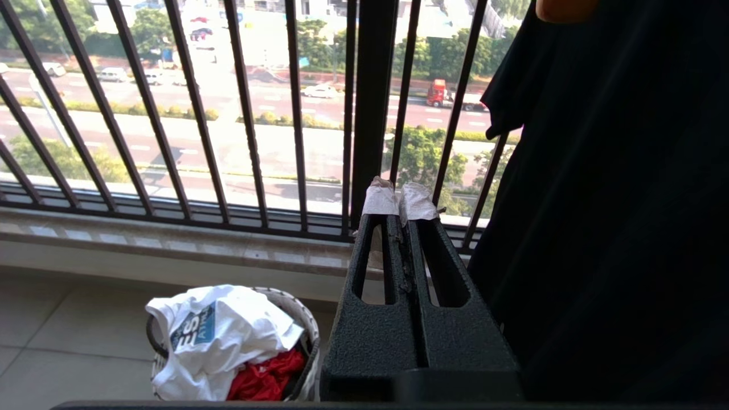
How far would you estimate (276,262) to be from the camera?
3.782 feet

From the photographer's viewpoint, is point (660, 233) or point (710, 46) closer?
point (710, 46)

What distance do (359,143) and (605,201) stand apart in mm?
660

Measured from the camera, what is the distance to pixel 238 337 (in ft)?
2.672

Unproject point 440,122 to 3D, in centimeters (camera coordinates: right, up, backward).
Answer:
(18.3, 20.1, -92.6)

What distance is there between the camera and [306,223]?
3.784ft

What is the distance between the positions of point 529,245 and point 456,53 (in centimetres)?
48.1

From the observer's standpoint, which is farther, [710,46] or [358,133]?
[358,133]

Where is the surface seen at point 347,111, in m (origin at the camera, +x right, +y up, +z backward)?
(-0.047, 0.230, -0.934)

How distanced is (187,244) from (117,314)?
39.9 cm

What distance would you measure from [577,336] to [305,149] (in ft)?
2.545

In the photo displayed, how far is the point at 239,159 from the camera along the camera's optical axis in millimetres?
1064

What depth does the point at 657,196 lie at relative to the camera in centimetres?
35.4

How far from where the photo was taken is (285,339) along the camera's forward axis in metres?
0.883

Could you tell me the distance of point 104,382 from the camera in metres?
1.122

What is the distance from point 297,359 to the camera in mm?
881
